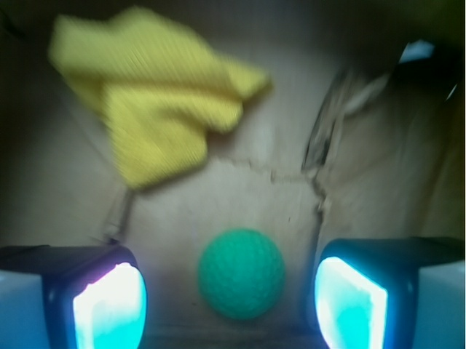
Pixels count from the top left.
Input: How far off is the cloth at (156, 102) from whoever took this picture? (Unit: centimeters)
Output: 9.7 centimeters
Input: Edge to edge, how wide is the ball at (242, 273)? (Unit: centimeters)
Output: 3.7 centimeters
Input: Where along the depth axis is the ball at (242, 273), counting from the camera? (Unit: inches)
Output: 3.8 inches
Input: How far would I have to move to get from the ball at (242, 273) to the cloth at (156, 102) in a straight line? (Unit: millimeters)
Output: 78 millimeters
